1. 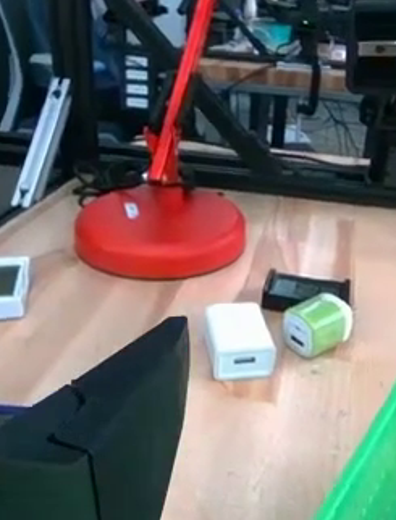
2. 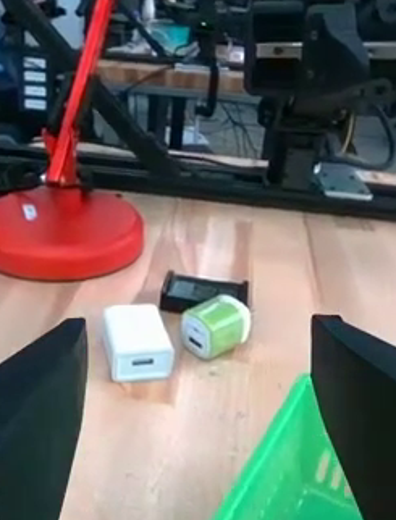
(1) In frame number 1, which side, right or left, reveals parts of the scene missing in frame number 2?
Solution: left
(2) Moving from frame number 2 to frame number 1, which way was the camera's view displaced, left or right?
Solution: left
